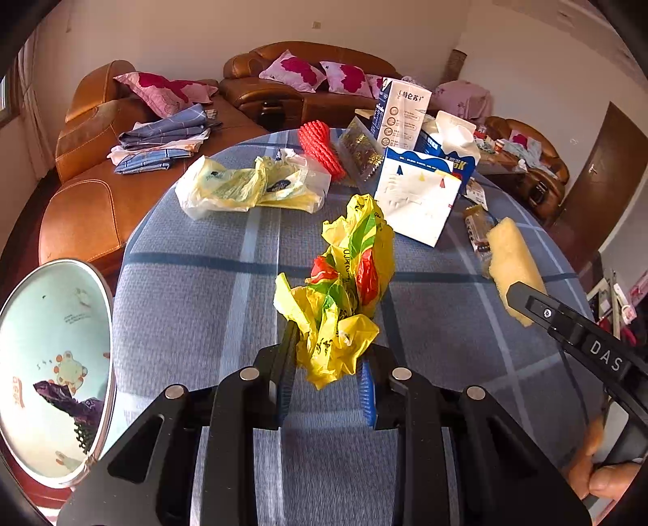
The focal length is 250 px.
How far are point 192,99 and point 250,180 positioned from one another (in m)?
1.62

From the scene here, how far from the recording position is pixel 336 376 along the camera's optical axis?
88mm

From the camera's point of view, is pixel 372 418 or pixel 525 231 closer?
pixel 372 418

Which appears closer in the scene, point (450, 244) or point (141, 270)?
point (141, 270)

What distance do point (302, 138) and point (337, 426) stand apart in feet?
0.97

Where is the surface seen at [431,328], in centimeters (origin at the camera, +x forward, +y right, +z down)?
(17.1, 8.0, 4.7)

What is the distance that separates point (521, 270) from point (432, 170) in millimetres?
109

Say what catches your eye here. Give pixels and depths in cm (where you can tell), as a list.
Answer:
- round bin [52,364]
- crumpled yellow bag [344,291]: 10.9 cm
- blue checked table [194,299]: 14.6 cm

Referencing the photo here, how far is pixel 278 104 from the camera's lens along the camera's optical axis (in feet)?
4.82

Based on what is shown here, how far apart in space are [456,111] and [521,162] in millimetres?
1729

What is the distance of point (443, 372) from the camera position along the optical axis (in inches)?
5.81

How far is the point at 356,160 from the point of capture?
29.2 cm

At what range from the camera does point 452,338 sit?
0.17m

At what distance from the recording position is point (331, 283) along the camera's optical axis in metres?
0.12

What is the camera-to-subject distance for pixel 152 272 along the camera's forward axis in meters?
0.15

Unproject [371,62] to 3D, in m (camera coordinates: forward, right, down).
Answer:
(2.064, 0.521, -2.255)

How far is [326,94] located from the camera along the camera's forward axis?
1715mm

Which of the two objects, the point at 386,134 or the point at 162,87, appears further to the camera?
the point at 162,87
